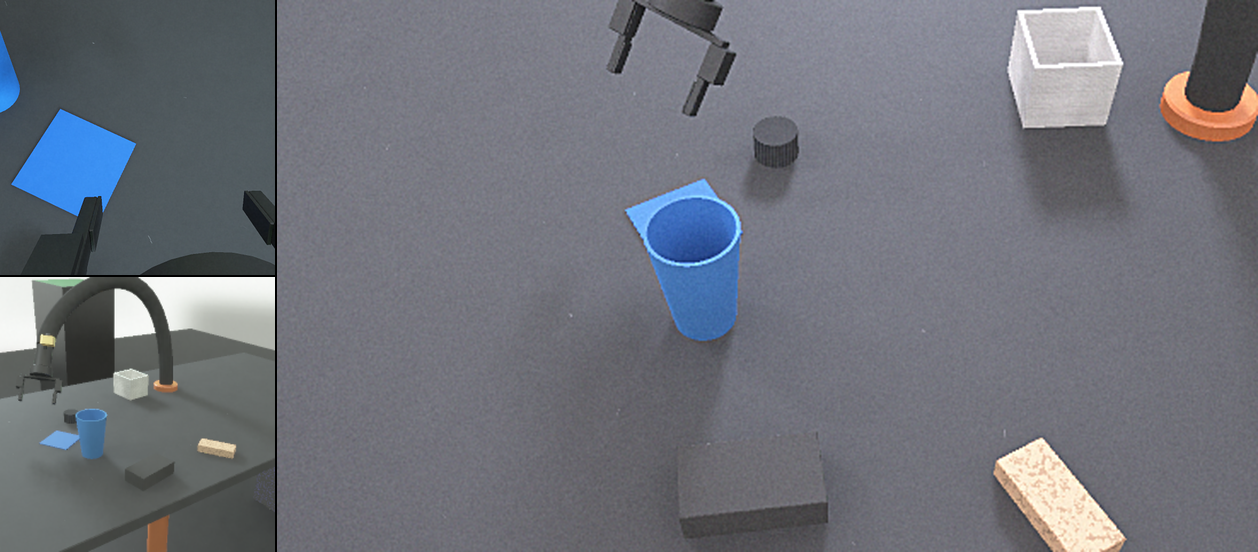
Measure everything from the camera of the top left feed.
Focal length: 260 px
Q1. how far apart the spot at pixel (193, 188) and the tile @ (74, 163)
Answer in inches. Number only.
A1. 5

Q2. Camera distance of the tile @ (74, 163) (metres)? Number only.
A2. 0.24

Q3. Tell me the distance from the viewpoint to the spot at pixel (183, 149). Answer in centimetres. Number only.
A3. 26

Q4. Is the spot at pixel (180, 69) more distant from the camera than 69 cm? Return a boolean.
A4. false

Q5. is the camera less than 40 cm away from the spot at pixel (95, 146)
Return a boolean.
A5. true

